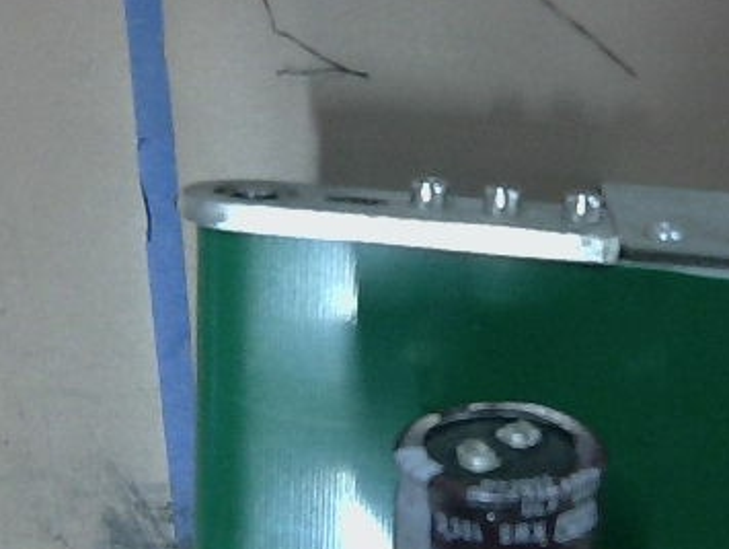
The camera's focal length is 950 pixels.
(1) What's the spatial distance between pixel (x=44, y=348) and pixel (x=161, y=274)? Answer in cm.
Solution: ~4.2 cm
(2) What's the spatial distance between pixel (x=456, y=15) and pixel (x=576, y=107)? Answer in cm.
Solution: ~3.7 cm
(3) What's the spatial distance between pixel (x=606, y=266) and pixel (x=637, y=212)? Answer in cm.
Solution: ~3.9 cm
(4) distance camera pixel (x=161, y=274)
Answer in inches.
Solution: It's 10.3 in away.
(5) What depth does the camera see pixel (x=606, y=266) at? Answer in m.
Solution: Depth: 0.166 m.
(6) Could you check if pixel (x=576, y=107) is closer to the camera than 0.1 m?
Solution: No.
